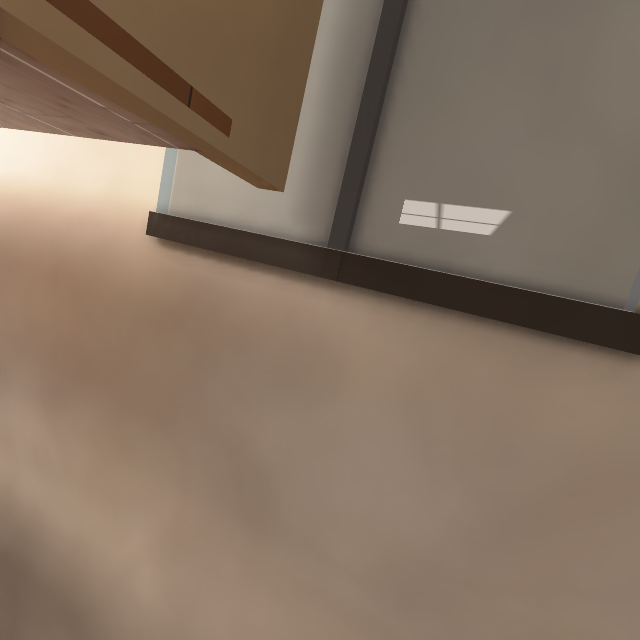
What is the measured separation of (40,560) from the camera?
0.942 m

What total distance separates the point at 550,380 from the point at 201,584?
31.83 inches

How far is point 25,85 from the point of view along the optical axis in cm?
32.5

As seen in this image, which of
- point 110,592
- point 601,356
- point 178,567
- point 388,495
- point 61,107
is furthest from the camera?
point 110,592

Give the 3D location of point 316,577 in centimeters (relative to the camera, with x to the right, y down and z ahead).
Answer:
(-0.7, 48.4, 62.5)

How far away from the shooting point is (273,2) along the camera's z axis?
0.405 metres

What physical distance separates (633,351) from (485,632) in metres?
0.481

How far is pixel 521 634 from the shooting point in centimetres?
50.4

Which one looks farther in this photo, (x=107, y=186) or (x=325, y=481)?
(x=107, y=186)

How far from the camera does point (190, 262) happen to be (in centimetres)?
69.2

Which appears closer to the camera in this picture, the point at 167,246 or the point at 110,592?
the point at 167,246

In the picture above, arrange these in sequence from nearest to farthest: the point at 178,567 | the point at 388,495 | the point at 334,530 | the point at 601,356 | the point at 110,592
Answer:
the point at 601,356 < the point at 388,495 < the point at 334,530 < the point at 178,567 < the point at 110,592

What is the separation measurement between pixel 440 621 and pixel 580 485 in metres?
0.322

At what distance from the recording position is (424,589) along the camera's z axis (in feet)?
1.814

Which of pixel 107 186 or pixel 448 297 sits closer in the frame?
pixel 448 297

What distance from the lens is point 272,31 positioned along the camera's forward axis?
16.43 inches

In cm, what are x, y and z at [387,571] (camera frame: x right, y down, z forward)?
(11.6, 43.4, 57.4)

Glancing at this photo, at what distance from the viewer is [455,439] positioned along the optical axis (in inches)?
20.58

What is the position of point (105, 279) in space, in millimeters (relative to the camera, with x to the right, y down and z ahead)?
(-506, -96, 786)

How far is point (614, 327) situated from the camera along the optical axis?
0.427m

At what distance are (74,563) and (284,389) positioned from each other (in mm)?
824

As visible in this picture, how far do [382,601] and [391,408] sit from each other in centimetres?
34.4

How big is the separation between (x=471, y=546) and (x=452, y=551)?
1.25 inches
